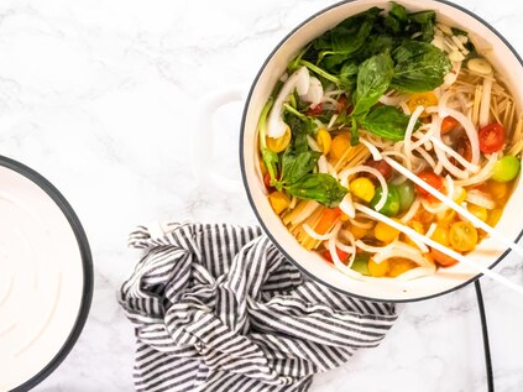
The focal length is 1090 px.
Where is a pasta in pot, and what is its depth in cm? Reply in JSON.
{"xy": [399, 121], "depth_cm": 97.7}
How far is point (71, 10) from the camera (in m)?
1.07
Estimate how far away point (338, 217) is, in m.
1.00
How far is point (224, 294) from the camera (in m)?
1.02
